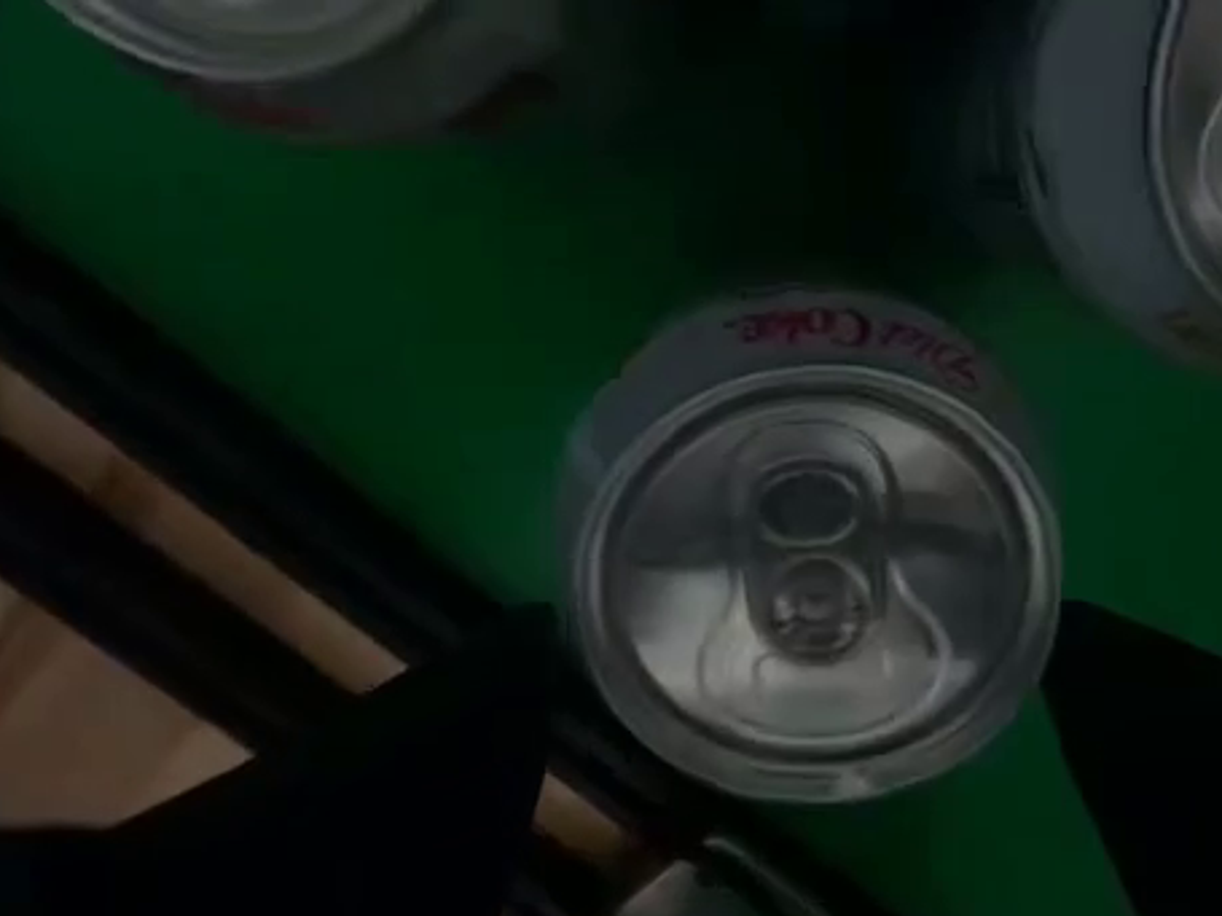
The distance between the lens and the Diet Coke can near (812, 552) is 10 cm.
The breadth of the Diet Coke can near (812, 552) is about 6 cm.
